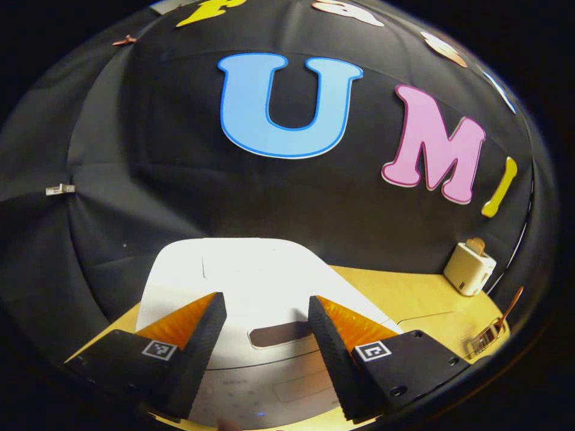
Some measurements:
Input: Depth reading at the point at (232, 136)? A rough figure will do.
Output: 39 centimeters
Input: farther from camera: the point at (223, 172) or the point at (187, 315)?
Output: the point at (223, 172)
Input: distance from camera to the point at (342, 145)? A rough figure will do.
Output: 39 centimeters
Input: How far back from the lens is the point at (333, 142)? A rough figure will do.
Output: 39 centimeters
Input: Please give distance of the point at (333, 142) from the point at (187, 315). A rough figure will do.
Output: 42 centimeters
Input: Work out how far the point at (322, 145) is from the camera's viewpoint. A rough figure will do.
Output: 39 centimeters
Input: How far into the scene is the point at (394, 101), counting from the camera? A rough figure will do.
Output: 32 centimeters
